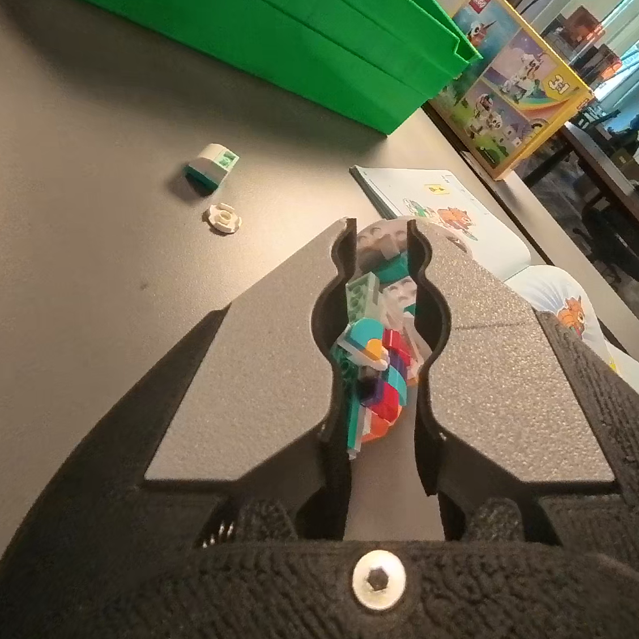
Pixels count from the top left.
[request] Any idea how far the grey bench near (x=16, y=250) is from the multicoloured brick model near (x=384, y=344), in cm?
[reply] About 12.4 cm
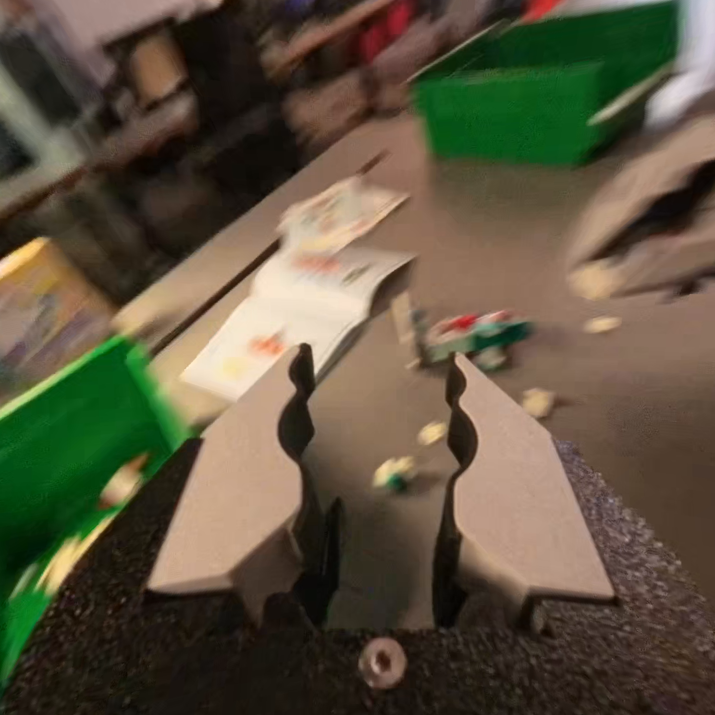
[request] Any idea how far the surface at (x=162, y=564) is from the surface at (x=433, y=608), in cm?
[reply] About 19.8 cm
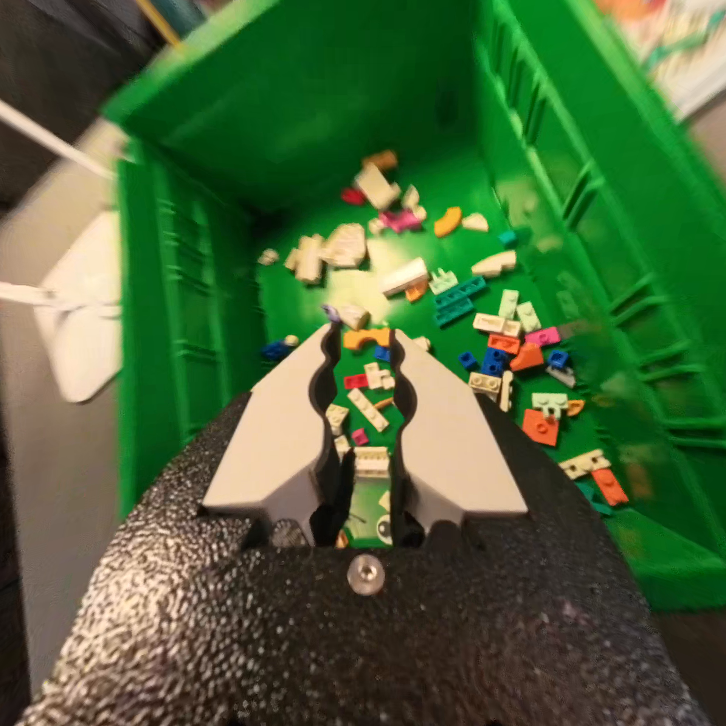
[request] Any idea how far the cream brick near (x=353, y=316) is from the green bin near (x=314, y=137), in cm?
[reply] About 12.6 cm
